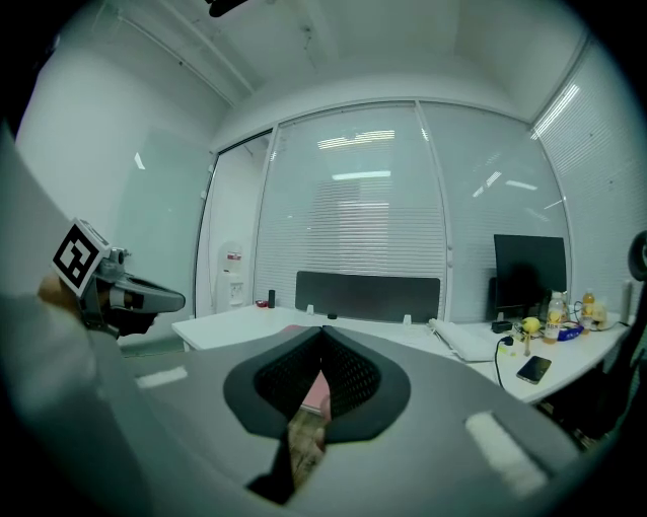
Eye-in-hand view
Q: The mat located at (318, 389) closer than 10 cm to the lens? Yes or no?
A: no
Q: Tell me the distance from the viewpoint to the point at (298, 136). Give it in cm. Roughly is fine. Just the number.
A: 105
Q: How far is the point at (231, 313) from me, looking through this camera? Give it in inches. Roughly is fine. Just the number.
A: 29
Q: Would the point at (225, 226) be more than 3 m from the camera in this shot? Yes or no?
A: no
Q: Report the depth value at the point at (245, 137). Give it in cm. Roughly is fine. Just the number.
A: 125
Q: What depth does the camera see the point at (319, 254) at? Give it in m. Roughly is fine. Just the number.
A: 0.92
